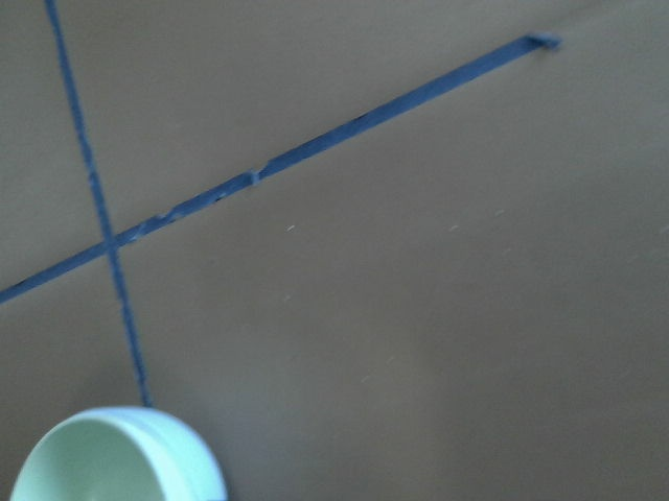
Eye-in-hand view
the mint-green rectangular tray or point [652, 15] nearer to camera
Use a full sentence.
I don't see a mint-green rectangular tray.
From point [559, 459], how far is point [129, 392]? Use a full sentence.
Point [559, 459] and point [129, 392] sit about 0.276 meters from each other.
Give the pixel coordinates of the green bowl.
[106, 462]
